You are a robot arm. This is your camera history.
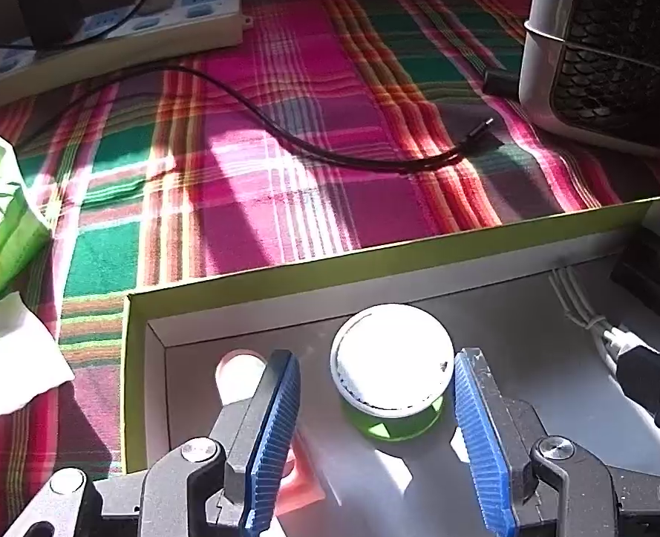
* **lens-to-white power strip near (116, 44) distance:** 275 mm
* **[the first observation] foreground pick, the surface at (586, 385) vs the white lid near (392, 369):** the white lid near (392, 369)
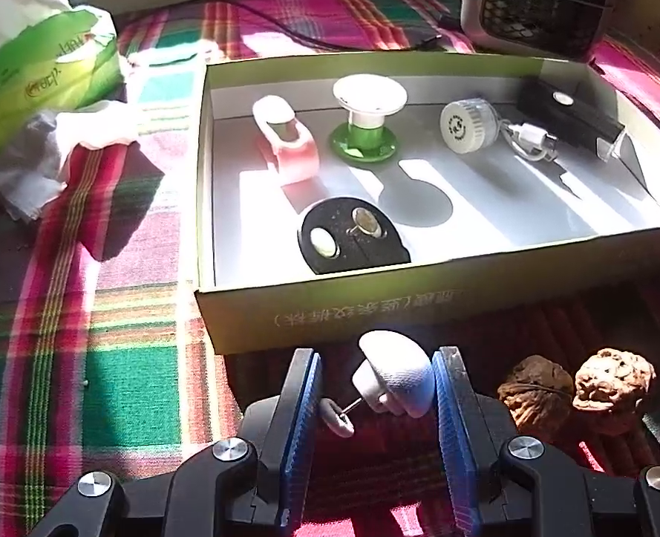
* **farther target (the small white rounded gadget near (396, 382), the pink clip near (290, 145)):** the pink clip
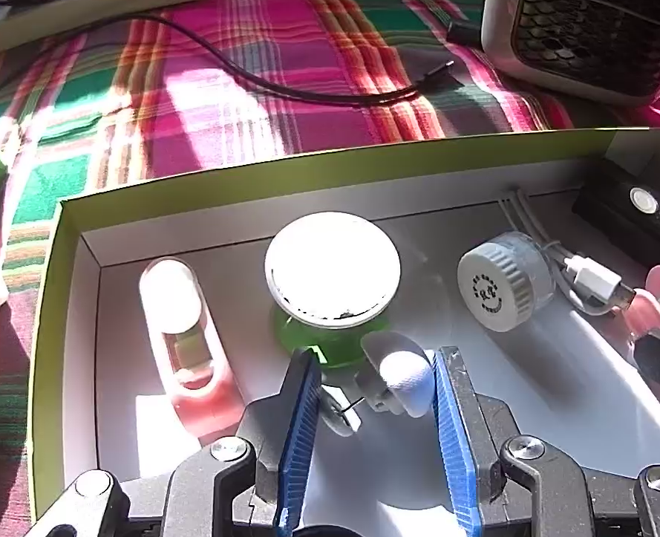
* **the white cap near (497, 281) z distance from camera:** 124 mm
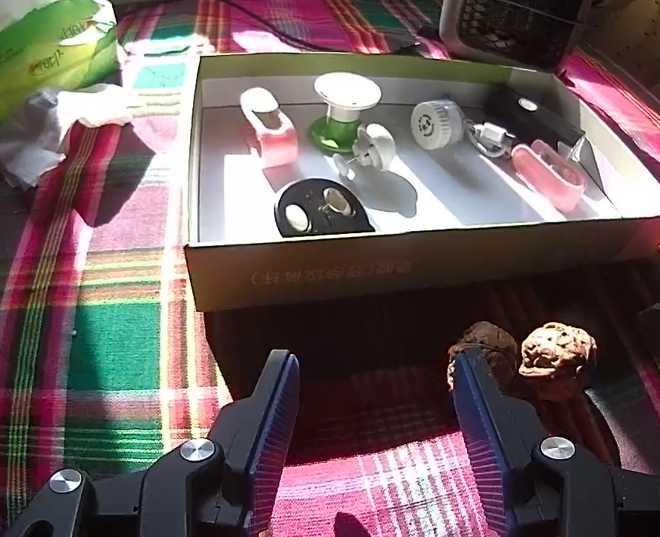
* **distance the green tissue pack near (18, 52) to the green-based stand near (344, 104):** 218 mm
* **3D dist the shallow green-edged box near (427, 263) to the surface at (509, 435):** 95 mm
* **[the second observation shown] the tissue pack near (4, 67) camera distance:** 212 mm
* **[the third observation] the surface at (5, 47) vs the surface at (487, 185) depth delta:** 98 mm
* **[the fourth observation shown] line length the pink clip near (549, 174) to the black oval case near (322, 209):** 135 mm
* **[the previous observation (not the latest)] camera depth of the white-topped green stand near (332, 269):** 115 mm
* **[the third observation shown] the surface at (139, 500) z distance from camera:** 73 mm
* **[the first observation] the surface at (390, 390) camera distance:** 118 mm
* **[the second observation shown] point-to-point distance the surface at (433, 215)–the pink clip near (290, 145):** 70 mm
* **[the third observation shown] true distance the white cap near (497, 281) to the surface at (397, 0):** 257 mm
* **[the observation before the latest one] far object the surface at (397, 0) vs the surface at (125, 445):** the surface at (397, 0)
